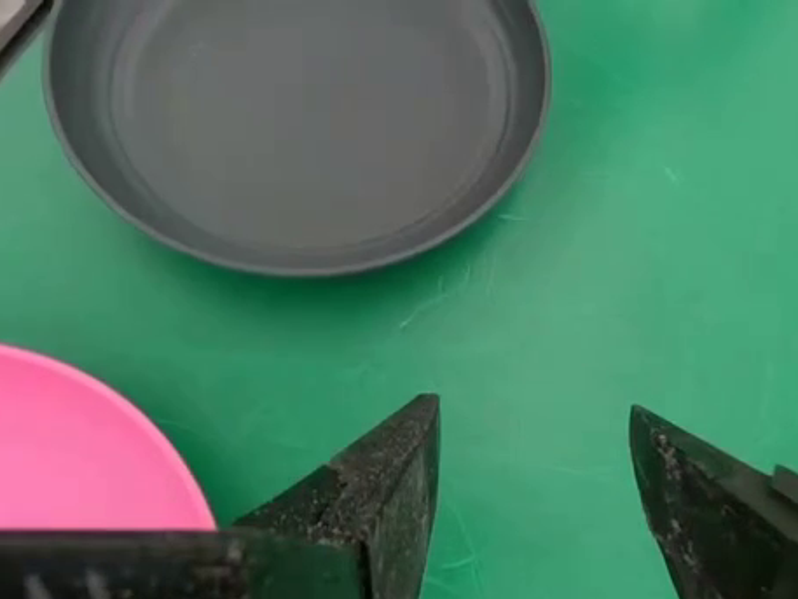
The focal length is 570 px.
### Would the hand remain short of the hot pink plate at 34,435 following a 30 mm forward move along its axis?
Yep

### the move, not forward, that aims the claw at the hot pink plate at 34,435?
Left 154 mm and down 45 mm

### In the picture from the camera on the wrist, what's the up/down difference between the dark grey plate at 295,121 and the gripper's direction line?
Up 50 mm

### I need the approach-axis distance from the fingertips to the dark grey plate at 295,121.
~151 mm

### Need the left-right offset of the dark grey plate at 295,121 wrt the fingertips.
Left 84 mm

